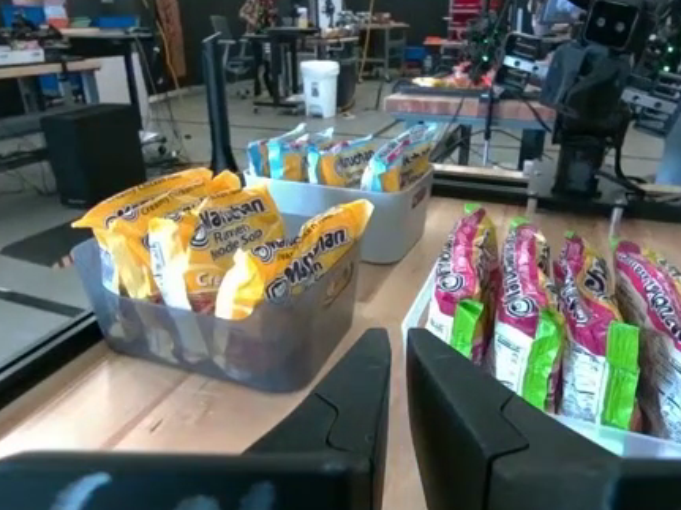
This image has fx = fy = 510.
**Question:** Which side of the image centre has room free of the red-green Maruchan packet at pixel (599, 354), left or right?
**Answer:** Left

**Question:** Would sliding the red-green Maruchan packet at pixel (599, 354) a little leftward in the image bring it nearer to the yellow packet at pixel (277, 269)?
**Answer:** Yes

